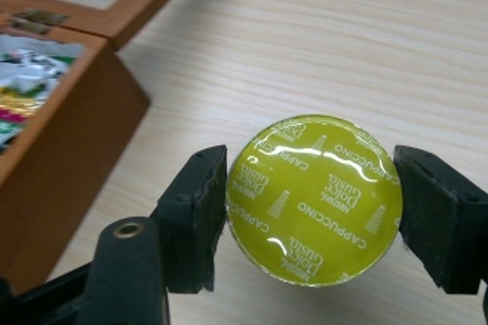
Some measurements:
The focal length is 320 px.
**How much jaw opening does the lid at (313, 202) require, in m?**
0.048 meters.

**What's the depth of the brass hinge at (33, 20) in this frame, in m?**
0.153 meters.

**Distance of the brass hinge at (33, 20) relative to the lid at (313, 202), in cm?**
16.3 centimeters.

